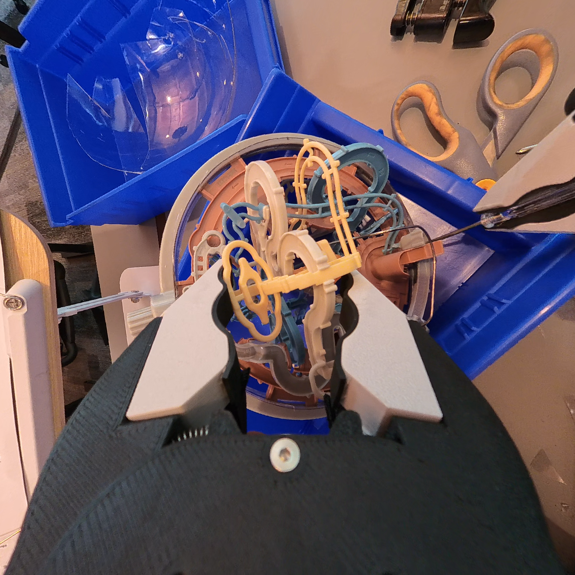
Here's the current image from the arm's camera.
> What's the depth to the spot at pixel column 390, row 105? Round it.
About 0.22 metres from the camera.
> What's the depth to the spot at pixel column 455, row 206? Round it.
About 0.18 metres from the camera.
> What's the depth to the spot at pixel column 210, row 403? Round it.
About 0.07 metres from the camera.
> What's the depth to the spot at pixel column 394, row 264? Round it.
About 0.18 metres from the camera.
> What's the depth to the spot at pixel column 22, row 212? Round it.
About 1.94 metres from the camera.
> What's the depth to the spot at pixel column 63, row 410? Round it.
About 0.23 metres from the camera.
